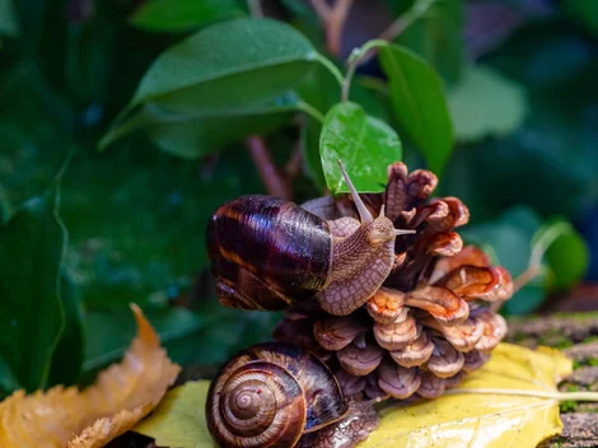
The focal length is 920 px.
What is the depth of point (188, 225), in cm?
32.3
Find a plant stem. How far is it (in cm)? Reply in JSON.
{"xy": [588, 397], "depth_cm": 23.8}
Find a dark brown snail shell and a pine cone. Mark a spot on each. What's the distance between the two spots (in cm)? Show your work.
Dark brown snail shell: pixel (271, 401), depth ≈ 21.4 cm
Pine cone: pixel (409, 301), depth ≈ 23.1 cm
Difference across the image ≈ 3.9 cm
Depth difference = 23.1 − 21.4 = 1.7 cm
Distance = √(difference across the image² + depth difference²) = √(3.9² + 1.7²) = 4.3 cm
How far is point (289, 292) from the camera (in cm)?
21.8
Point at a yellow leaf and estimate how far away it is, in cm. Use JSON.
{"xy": [414, 428], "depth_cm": 22.4}
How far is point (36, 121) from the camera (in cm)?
32.2
